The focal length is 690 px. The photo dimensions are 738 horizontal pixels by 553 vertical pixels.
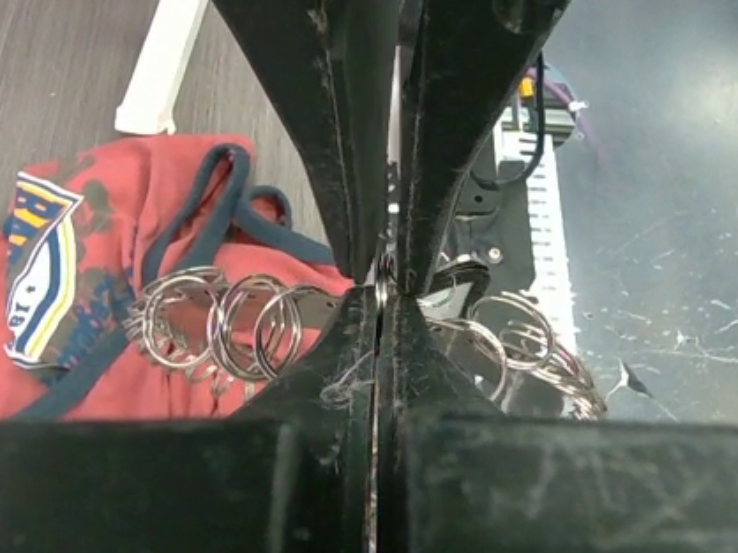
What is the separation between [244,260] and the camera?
1.411 feet

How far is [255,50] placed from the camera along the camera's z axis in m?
0.096

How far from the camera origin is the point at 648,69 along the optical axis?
552 mm

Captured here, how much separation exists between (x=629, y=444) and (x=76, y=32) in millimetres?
578

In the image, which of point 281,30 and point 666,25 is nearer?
point 281,30

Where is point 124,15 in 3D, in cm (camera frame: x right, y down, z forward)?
(-19.3, -20.6, 53.2)

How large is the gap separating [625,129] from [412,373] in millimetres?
491

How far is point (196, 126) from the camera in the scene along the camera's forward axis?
50.3cm

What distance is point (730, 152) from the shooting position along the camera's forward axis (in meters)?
0.529

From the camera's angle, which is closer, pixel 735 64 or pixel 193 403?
pixel 193 403

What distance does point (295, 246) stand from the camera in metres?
0.436

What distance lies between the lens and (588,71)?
547 millimetres

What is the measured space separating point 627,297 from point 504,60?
1.405 feet

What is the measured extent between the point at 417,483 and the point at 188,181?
443 millimetres

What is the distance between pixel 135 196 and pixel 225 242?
0.064m

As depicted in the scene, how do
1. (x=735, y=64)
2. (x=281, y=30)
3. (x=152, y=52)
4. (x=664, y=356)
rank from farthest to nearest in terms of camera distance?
1. (x=735, y=64)
2. (x=152, y=52)
3. (x=664, y=356)
4. (x=281, y=30)

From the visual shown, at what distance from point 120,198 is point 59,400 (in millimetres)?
126

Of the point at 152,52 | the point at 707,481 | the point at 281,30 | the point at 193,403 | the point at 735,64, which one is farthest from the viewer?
the point at 735,64

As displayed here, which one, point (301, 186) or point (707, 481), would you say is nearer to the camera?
point (707, 481)

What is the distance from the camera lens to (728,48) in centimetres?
56.6

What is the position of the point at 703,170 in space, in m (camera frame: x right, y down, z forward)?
(0.258, -0.082, 0.522)

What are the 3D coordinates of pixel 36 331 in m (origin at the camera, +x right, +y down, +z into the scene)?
(-0.186, 0.030, 0.392)

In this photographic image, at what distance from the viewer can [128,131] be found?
1.573ft
